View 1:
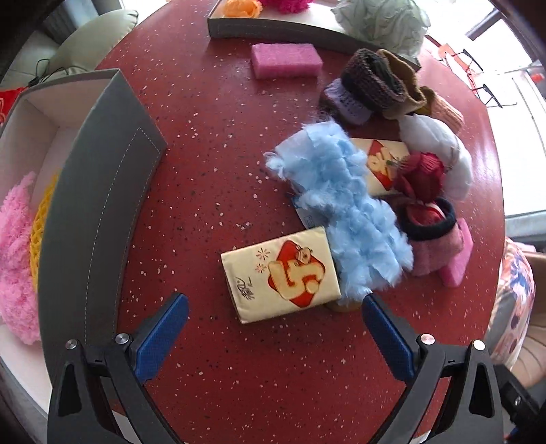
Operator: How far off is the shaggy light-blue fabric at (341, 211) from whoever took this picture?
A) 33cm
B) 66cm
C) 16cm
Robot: C
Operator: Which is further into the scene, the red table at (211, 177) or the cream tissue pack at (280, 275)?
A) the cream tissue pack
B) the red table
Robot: B
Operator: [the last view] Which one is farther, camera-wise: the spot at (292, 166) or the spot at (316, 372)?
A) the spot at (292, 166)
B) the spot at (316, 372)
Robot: B
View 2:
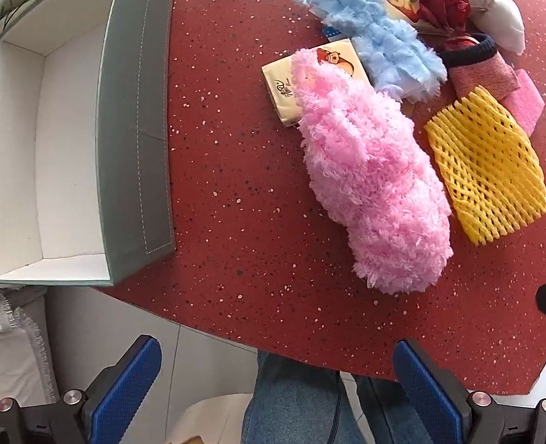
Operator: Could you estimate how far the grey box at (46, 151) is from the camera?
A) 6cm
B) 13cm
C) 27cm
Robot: C
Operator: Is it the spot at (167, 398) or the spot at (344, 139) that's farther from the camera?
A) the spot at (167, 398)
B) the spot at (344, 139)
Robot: A
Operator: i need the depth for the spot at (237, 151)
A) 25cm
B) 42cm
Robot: A
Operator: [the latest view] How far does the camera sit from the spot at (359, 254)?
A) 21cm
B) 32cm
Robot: A
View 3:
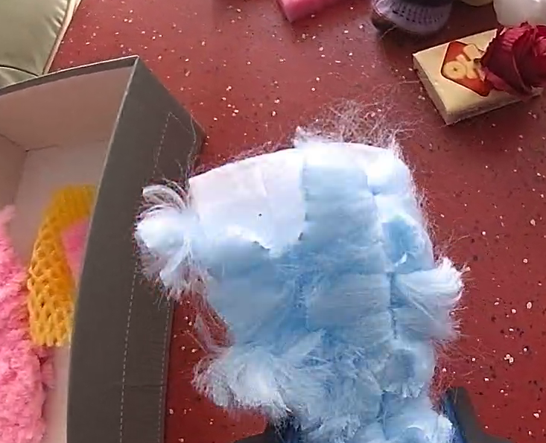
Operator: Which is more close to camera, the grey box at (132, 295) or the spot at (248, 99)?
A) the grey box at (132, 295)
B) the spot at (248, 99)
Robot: A
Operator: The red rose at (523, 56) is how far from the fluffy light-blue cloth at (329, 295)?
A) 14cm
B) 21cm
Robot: B
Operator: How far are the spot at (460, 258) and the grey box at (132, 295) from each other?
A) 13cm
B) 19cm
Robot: B
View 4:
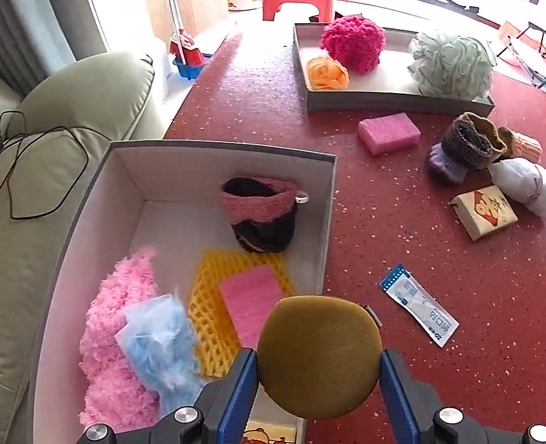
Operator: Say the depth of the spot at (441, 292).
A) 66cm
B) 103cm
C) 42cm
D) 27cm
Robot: D
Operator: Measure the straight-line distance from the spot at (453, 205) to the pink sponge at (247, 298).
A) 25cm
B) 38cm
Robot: A
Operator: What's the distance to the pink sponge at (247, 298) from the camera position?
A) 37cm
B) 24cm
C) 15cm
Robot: B
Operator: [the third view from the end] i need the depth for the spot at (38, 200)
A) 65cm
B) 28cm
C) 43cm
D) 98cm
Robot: B
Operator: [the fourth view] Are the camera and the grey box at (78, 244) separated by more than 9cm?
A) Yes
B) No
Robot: A
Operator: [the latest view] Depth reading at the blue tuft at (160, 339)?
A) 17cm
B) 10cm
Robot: A
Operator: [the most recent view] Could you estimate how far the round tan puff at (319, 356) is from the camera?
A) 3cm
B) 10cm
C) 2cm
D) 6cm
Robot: B
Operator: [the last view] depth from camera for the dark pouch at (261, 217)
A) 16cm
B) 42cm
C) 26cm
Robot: C
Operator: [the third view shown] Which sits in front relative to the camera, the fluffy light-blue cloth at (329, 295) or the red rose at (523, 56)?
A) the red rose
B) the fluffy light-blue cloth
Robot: B
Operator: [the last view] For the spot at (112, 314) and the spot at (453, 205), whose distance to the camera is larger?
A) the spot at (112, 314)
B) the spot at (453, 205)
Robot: B
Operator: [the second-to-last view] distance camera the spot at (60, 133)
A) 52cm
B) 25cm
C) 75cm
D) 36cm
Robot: D
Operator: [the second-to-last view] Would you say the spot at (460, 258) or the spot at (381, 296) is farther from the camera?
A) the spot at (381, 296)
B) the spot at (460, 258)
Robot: B
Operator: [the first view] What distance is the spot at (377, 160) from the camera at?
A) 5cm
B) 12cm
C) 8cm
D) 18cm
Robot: D
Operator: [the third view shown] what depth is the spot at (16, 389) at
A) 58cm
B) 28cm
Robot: B
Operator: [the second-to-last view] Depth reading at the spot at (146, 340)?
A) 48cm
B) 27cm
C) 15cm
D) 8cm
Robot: B
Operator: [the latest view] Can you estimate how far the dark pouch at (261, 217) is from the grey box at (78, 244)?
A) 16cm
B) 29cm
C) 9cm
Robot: A
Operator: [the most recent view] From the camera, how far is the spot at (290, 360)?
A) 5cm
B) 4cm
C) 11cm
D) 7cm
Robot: C
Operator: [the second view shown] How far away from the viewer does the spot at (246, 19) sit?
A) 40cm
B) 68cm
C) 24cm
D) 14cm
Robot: C
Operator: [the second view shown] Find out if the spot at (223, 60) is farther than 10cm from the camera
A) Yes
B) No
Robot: A
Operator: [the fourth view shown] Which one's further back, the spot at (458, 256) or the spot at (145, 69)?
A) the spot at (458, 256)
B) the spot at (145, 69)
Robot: B
